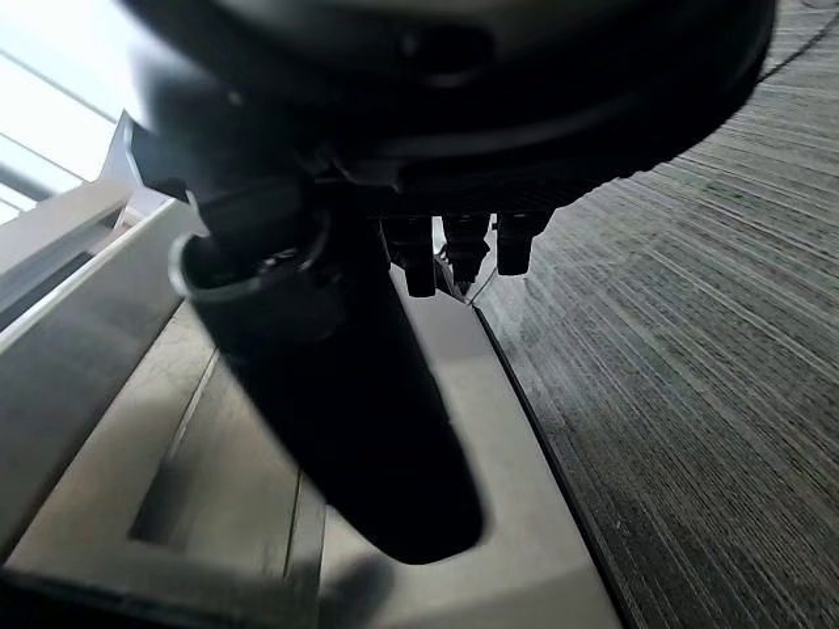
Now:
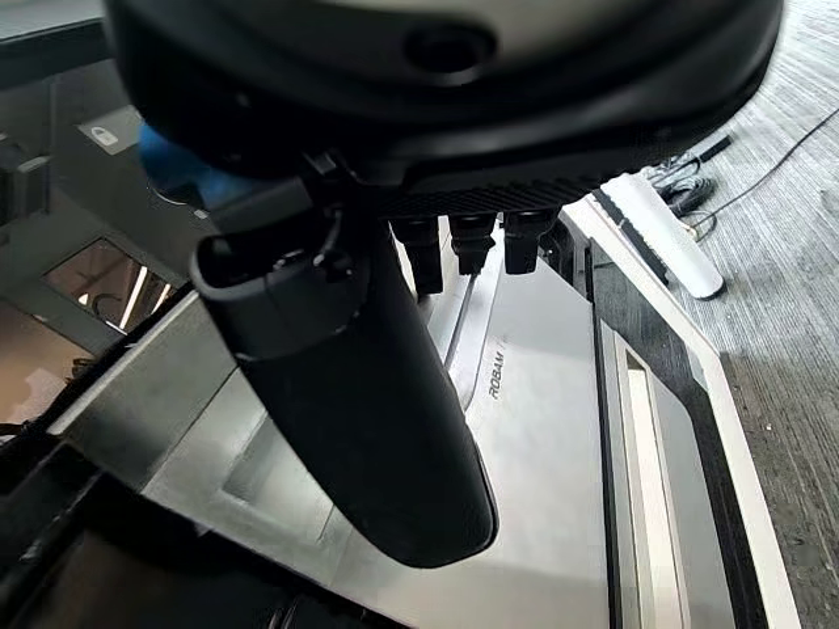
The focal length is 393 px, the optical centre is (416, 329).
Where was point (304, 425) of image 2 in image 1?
on the gripper
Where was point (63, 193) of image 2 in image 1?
out of view
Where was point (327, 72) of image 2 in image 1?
on the gripper
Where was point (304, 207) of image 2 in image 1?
on the gripper
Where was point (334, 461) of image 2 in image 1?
on the gripper
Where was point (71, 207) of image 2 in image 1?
out of view
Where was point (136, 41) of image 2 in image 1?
on the gripper
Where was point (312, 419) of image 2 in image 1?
on the gripper
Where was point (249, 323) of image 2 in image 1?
on the gripper
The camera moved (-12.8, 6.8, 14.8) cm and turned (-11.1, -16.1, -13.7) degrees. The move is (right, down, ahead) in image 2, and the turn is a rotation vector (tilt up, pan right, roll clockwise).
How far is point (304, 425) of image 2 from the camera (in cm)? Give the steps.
Same point in image 1: it moves with the camera, so can't triangulate
Depth: about 7.3 cm
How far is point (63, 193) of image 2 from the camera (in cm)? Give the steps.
Same point in image 1: out of view, so can't triangulate
Depth: about 16.9 cm
